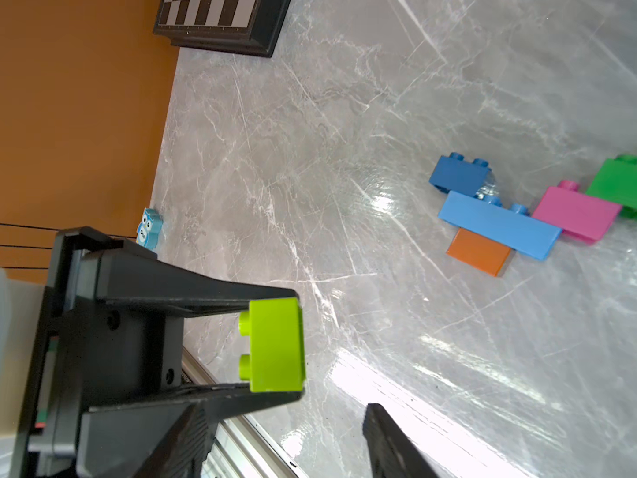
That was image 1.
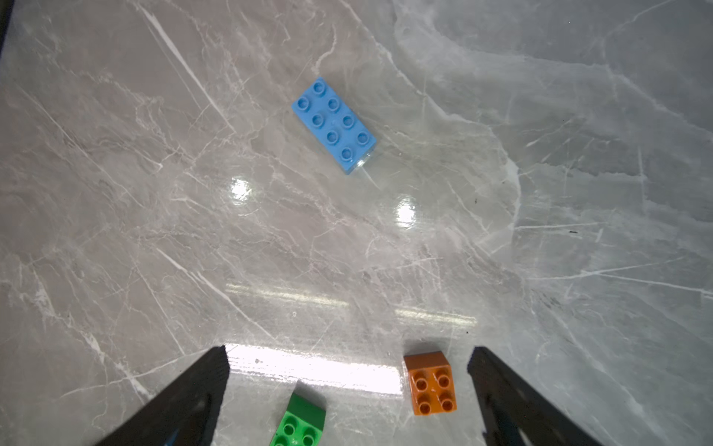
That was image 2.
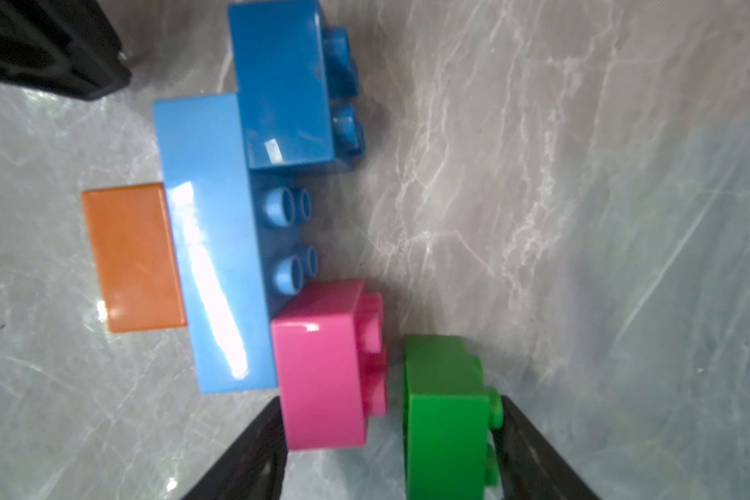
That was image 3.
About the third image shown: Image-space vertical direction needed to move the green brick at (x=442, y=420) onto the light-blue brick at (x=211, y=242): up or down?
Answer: Up
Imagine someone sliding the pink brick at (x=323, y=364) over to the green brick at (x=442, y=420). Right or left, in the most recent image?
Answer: Right
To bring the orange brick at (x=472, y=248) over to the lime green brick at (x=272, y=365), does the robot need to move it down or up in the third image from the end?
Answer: Down
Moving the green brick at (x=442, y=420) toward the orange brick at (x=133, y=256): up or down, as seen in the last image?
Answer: Up
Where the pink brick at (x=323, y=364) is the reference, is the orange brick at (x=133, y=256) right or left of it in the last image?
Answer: Left
